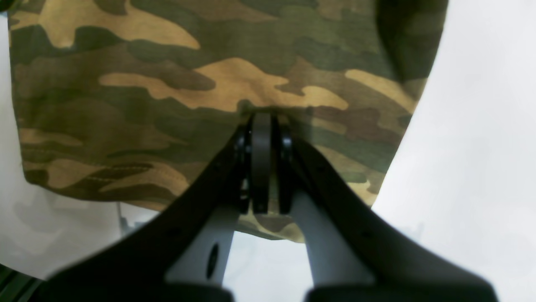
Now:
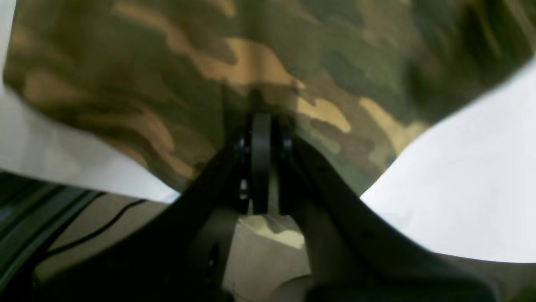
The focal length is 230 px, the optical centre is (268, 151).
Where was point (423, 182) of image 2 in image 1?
[296, 256]
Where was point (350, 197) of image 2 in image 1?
on the gripper
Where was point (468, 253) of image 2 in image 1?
out of view
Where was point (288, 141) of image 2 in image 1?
on the gripper
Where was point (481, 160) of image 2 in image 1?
hidden
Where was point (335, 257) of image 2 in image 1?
on the gripper
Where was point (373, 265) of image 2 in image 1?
on the gripper
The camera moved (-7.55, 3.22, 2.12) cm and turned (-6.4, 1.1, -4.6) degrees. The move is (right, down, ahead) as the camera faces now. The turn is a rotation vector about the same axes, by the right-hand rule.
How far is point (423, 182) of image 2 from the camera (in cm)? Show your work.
Match in image 1: (296, 256)
Lens distortion: small
Corrected for the turn = (296, 256) rotated by (6.4, -1.1, 4.6) degrees = (283, 228)
Shift in x = 283 - 423 = -140 px
Pixels from centre = 283 - 268 = 15 px
Depth = (focal length * move right - pixels from centre * move ahead) / shift = (230 * (-7.55) - 15 * 2.12) / (-140) = (-1736.5 - 31.8) / (-140) = -1768.3 / (-140) = 12.6 cm
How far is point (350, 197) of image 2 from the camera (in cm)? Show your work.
Match in image 1: it moves with the camera, so can't triangulate
Depth by eye ≈ 6.7 cm
